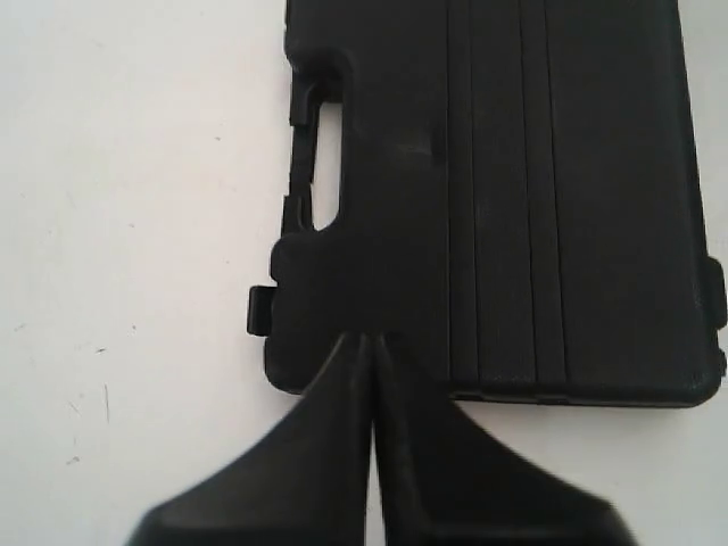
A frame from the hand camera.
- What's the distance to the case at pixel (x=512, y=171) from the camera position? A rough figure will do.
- 283 mm
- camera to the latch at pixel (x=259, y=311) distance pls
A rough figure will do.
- 313 mm
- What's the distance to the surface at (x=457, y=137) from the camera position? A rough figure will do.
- 294 mm
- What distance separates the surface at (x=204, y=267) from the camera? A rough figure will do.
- 386 mm
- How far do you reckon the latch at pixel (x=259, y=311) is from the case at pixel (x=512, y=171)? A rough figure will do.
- 155 mm
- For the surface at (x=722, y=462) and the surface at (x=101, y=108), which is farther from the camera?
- the surface at (x=101, y=108)
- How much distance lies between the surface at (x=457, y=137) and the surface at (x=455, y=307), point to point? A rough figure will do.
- 90 mm
